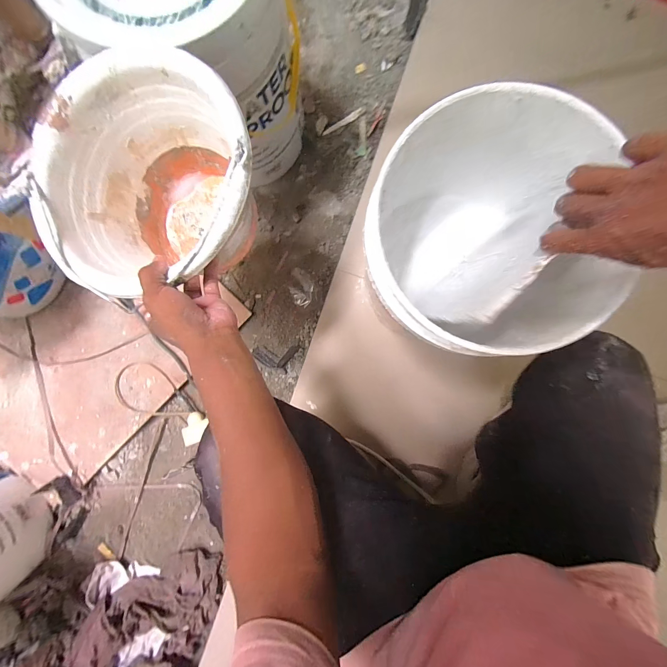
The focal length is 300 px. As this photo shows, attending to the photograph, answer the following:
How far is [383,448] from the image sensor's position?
2.148ft

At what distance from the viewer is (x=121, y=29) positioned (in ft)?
1.139

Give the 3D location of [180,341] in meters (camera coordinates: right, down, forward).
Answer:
(-0.145, 0.007, 0.285)

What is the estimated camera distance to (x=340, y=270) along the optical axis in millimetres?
658

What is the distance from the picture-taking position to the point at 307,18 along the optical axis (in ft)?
2.215

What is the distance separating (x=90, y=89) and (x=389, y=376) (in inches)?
24.01

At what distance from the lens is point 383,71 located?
684mm

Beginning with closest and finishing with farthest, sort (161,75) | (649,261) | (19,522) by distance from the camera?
(649,261) < (161,75) < (19,522)

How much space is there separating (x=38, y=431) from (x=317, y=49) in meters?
1.100

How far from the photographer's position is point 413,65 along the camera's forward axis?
0.654 m

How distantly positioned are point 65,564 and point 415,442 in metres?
0.870

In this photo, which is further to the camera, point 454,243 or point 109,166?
point 454,243

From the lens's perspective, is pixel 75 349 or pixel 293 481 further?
pixel 75 349

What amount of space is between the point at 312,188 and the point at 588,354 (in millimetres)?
617

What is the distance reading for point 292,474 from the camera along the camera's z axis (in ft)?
0.888

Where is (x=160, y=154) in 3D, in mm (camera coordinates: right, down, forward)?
(-245, -254, 427)

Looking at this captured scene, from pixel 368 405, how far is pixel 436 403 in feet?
0.454

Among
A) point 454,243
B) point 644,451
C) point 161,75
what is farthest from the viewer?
point 454,243

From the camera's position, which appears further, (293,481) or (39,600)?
(39,600)

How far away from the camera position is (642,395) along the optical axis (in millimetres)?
384

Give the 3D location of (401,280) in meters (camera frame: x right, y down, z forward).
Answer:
(0.130, -0.101, 0.575)

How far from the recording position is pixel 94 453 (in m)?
0.720

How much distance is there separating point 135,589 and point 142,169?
0.891 meters
